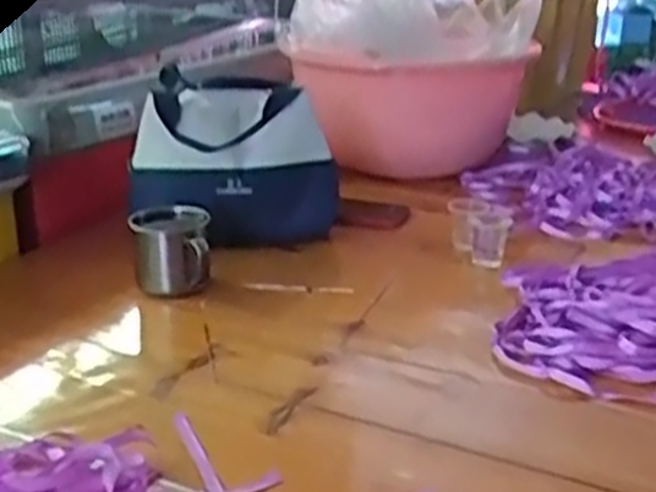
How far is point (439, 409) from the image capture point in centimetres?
75.8

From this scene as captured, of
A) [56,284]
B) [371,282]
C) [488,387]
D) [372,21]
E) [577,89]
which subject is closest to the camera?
[488,387]

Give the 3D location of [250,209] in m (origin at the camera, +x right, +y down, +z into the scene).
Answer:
(-0.093, -0.043, 1.120)

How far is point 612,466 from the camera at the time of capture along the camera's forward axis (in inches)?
26.51

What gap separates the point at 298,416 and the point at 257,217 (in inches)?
16.39

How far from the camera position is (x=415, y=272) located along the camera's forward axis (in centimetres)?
119.6

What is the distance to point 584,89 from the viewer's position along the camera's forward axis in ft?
6.95

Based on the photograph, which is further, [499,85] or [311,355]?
[499,85]

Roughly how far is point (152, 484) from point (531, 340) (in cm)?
37.6

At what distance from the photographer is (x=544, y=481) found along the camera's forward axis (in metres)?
0.67

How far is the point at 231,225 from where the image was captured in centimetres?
112.4

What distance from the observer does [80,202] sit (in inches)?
46.24

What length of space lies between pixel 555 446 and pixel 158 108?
1.995ft

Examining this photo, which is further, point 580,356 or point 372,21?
point 372,21

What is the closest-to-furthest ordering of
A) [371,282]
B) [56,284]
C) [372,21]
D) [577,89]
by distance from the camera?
1. [56,284]
2. [371,282]
3. [372,21]
4. [577,89]

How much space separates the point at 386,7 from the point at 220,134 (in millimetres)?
406

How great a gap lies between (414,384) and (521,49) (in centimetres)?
79.8

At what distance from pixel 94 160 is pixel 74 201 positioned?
58mm

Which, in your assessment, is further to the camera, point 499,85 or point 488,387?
point 499,85

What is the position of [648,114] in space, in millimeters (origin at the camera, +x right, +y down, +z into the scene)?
(713, -293, 2032)

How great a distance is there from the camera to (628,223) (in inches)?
47.39

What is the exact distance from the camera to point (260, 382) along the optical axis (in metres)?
0.81

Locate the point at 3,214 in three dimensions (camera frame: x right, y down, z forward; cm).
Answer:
(-36.8, -3.5, 106.9)
